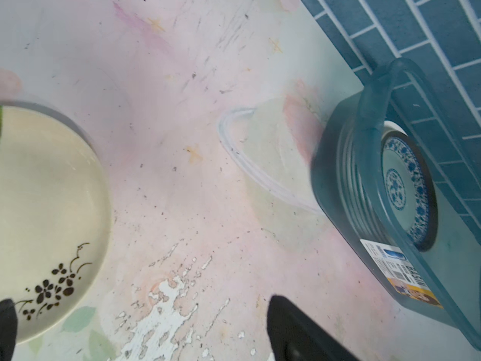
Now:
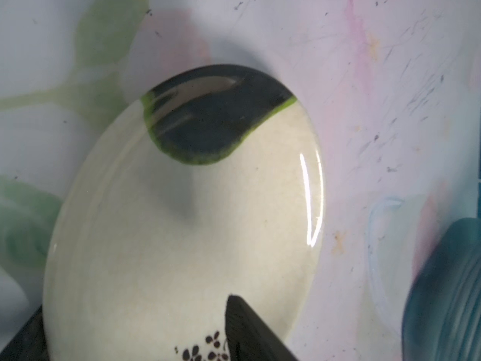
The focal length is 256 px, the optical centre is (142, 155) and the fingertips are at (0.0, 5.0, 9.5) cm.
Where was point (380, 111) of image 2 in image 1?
[187, 58]
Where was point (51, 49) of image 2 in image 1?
out of view
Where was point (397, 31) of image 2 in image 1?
[175, 7]
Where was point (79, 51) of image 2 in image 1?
out of view
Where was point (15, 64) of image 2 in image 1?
out of view
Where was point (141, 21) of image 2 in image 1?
out of view
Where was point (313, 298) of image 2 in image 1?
[187, 197]
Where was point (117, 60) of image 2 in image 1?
out of view
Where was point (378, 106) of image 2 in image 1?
[184, 56]
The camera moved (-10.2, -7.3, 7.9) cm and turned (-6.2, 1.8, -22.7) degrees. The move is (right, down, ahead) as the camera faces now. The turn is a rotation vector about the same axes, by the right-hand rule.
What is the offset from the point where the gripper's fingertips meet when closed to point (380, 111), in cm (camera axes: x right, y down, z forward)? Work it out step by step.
In image 1: (187, 58)
Lens distortion: small
Corrected for the turn = (187, 58) rotated by (6.2, -1.8, 22.7) degrees = (221, 51)
Disparity in x = 221 − 380 = -159 px
Pixels from centre = 221 − 142 = 79 px
Depth = (focal length × move right − pixels from centre × move ahead) / disparity = (256 × (-10.2) − 79 × 7.9) / (-159) = (-2611.2 − 624.1) / (-159) = -3235.3 / (-159) = 20.3 cm
Right of the camera ≈ 18.8 cm
Down from the camera ≈ -3.3 cm
Offset = (right, down, depth) − fingertips = (18.8, -3.3, 20.3) − (0.0, 5.0, 9.5) = (18.8, -8.3, 10.8) cm
If I closed now, would that point be between the fingertips? no
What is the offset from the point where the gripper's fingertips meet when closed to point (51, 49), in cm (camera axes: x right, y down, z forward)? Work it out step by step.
In image 1: out of view, so can't triangulate
Depth by eye ≈ 8.4 cm
Right of the camera ≈ -3.0 cm
Down from the camera ≈ -3.2 cm
Offset = (right, down, depth) − fingertips = (-3.0, -3.2, 8.4) − (0.0, 5.0, 9.5) = (-3.0, -8.2, -1.1) cm
If I closed now, would that point be between the fingertips? no
